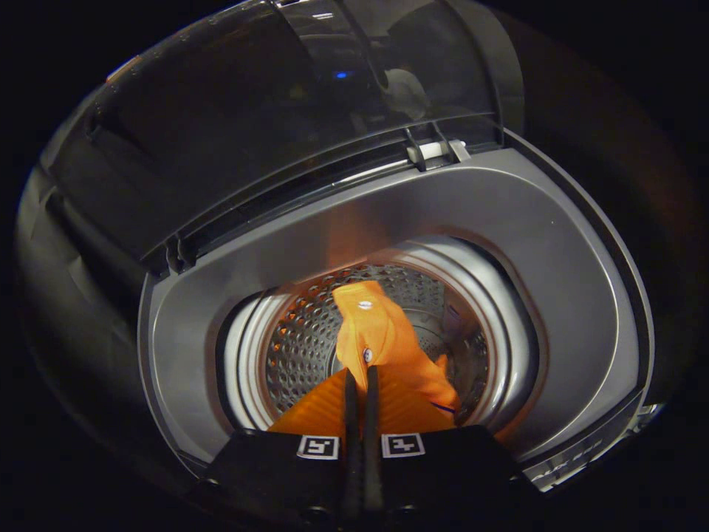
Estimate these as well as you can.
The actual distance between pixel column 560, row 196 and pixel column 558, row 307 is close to 3 inches.
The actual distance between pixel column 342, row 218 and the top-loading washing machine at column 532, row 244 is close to 5 inches.
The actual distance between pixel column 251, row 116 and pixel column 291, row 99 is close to 1 inch.
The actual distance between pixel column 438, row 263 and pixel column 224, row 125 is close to 8 inches.
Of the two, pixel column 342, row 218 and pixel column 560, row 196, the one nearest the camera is pixel column 560, row 196.
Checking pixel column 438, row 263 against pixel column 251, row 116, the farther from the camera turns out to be pixel column 438, row 263.
